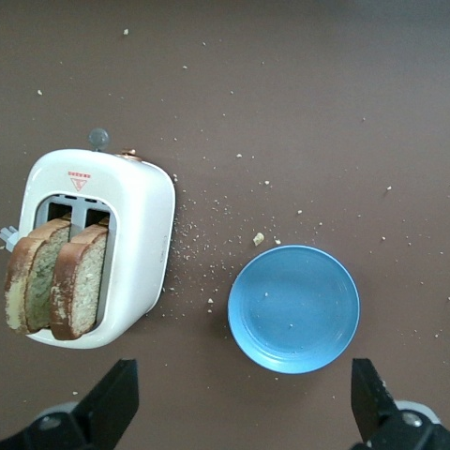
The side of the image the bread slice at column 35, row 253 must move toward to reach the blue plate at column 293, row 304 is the right.
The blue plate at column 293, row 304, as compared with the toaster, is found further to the right in the image.
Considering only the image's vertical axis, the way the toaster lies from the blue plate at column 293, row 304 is up.
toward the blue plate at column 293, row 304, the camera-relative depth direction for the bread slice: farther
